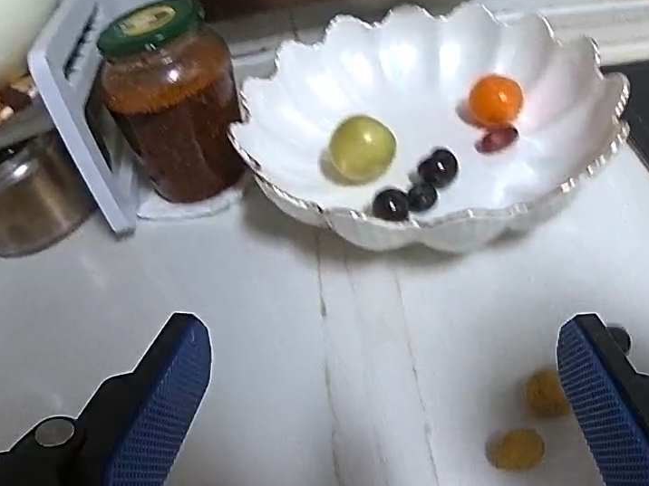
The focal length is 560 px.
A straight line from the white scalloped bowl seen at x=412, y=67 to the green fruit seen at x=362, y=145 would be 14 cm long.
The green fruit seen at x=362, y=145 is approximately 5 cm in width.
The blueberry seen at x=437, y=169 has a depth from the camera of 38 cm.
For the green fruit seen at x=362, y=145 versus the white scalloped bowl seen at x=412, y=67, closer to the camera is the green fruit.
